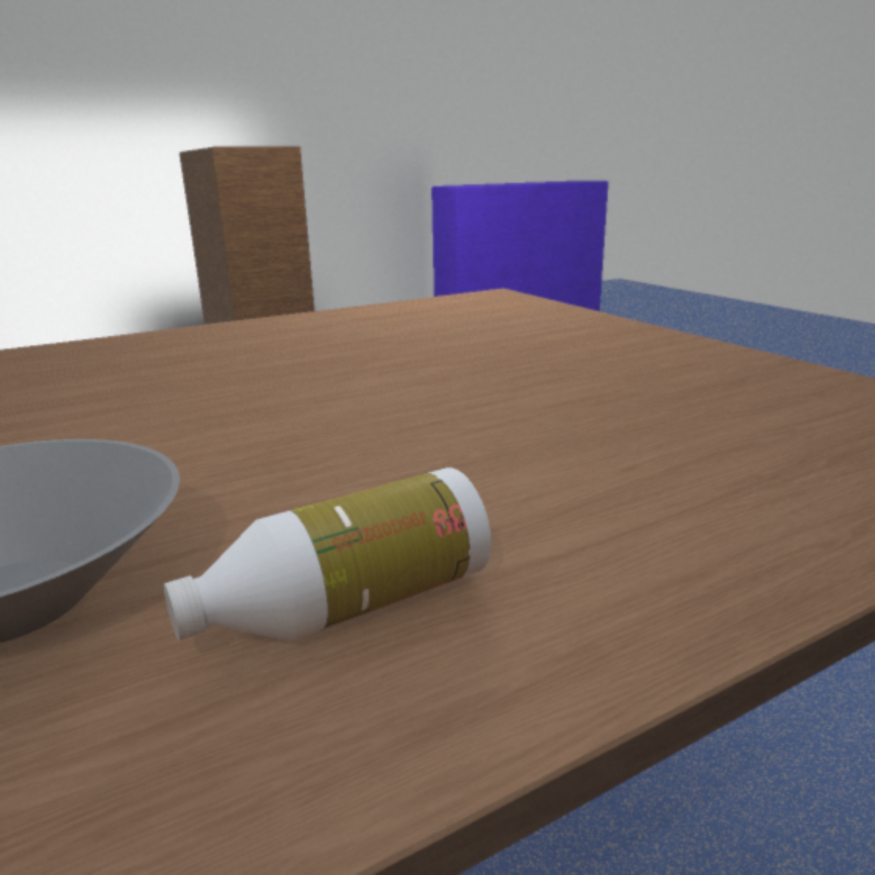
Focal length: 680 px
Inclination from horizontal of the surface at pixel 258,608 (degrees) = 86
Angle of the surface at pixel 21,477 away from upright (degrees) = 46
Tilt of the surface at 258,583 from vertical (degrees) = 29
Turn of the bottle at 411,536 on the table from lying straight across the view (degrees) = 31
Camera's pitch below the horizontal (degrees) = 22
